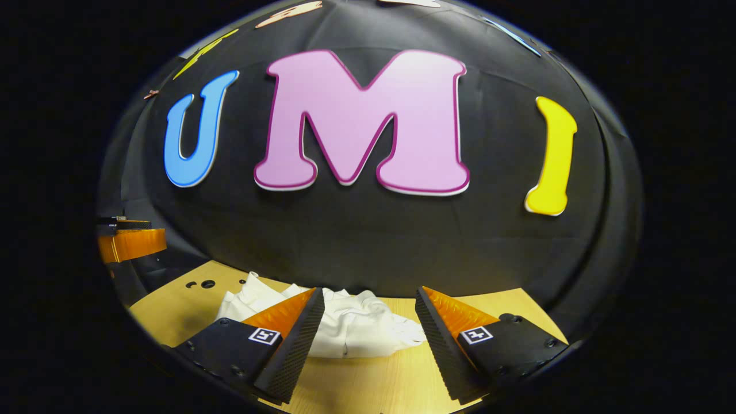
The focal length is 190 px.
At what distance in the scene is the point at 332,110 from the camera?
23.9 cm

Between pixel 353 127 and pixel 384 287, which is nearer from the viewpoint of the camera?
pixel 353 127

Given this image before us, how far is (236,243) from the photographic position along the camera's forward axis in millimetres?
382

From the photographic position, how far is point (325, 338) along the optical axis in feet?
0.897

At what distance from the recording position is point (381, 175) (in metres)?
0.272

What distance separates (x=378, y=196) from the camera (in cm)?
28.9

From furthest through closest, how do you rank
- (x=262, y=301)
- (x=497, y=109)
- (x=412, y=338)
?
(x=262, y=301) > (x=412, y=338) > (x=497, y=109)

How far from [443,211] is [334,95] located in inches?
11.02

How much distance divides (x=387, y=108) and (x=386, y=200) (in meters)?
0.164

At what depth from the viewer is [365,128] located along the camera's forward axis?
9.71 inches

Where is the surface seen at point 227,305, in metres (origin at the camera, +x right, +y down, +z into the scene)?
(-0.355, 0.265, 0.301)

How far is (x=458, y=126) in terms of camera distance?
24.0 cm

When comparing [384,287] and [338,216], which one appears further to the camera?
[384,287]

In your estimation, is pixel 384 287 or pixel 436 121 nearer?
pixel 436 121

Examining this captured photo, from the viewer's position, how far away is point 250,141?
0.257m

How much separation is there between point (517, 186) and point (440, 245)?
0.205 m

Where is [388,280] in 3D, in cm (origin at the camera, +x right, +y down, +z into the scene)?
(4.5, 17.2, 38.2)

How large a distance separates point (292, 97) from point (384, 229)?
12.01 inches

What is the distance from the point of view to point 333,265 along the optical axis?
37.3 centimetres

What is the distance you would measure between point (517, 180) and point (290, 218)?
43.8cm

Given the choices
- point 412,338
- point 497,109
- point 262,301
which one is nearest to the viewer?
point 497,109

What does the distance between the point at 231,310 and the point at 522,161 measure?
0.731 meters

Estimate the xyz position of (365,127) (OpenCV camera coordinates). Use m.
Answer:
(-0.005, -0.140, 0.246)
